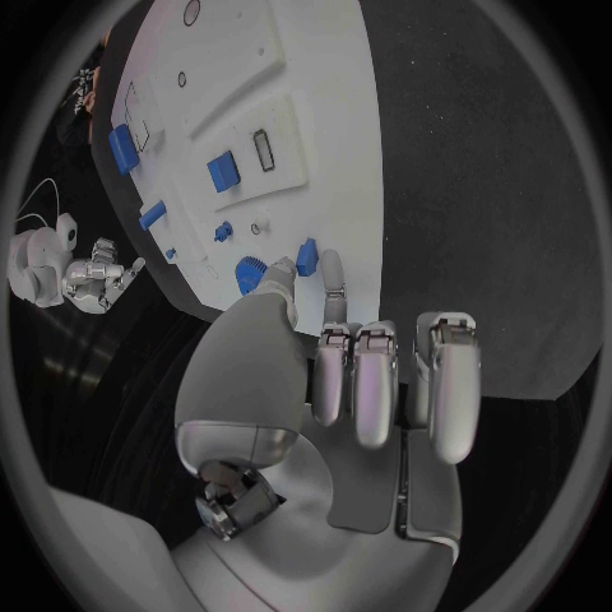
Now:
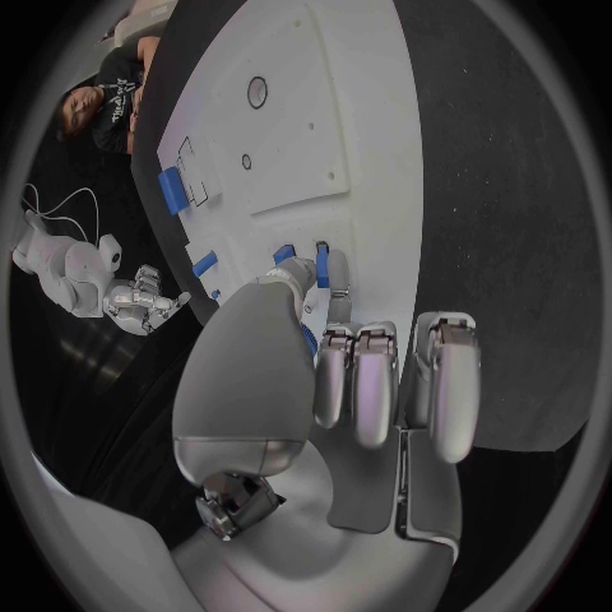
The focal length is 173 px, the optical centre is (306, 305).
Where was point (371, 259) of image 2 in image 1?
[319, 137]
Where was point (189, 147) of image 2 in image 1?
[133, 92]
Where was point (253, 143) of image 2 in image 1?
[187, 58]
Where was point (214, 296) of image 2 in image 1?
[170, 256]
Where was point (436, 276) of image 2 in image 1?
[405, 145]
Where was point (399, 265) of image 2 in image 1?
[354, 136]
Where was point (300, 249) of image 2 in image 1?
[237, 151]
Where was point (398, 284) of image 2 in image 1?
[357, 163]
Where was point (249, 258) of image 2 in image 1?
[194, 193]
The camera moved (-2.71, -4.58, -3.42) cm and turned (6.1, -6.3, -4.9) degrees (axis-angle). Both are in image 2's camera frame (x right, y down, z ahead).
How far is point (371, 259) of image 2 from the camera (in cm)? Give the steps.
In image 1: (319, 137)
Lens distortion: too large to triangulate
Depth ≈ 13.3 cm
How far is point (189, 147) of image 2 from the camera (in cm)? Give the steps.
In image 1: (133, 92)
Lens distortion: too large to triangulate
Depth ≈ 14.2 cm
